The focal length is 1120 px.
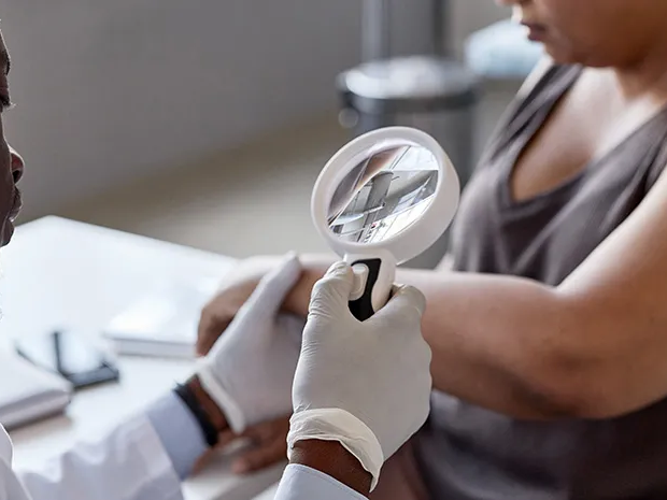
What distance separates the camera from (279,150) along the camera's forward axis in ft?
13.6

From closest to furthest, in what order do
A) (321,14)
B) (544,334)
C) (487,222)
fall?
(544,334) → (487,222) → (321,14)

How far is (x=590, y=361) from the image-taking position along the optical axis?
1.02 meters

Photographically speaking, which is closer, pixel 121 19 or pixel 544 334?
pixel 544 334

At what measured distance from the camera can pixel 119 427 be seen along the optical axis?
1.14 meters

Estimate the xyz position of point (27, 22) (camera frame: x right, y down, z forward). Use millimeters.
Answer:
(-886, -660, 3234)

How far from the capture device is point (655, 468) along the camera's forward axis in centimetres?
116

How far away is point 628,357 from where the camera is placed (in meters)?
1.02

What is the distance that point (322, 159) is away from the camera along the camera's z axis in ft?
13.1

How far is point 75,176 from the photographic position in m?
3.51

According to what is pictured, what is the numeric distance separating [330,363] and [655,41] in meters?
0.61

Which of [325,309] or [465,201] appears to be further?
[465,201]

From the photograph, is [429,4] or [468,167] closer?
[468,167]

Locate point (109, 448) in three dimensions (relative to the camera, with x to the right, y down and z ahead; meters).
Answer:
(-0.22, 0.20, 1.11)

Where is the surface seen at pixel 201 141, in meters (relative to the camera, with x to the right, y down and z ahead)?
(-0.47, -0.38, 3.95)

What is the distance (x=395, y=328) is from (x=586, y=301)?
0.77 ft

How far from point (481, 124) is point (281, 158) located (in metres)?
0.90

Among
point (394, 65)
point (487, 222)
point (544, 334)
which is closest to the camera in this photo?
point (544, 334)

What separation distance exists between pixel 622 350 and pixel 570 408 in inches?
3.1

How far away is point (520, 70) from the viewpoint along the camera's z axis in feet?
11.3

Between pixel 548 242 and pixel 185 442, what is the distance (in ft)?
1.47

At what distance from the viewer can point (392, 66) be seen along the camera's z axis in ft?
10.1

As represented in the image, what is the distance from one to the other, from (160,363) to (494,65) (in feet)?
7.98
